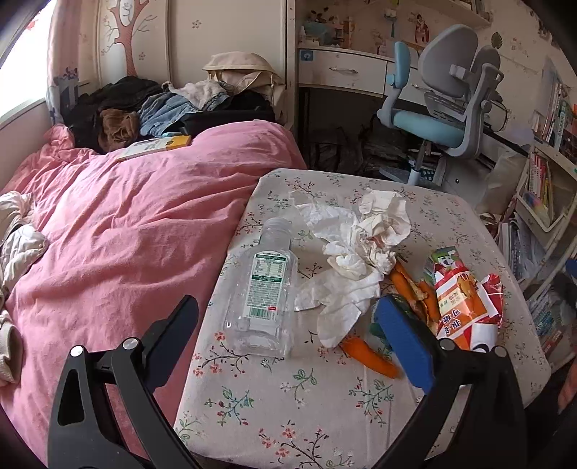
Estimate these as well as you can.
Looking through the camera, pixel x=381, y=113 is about 70.8 cm away.
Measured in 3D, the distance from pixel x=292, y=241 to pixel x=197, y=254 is 13.0 cm.
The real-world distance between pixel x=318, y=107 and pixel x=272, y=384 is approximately 156.9 cm.
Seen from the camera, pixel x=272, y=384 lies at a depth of 16.6 cm.
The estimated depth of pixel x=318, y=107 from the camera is 134.2 cm.
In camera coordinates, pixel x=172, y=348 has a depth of 7.7 cm.
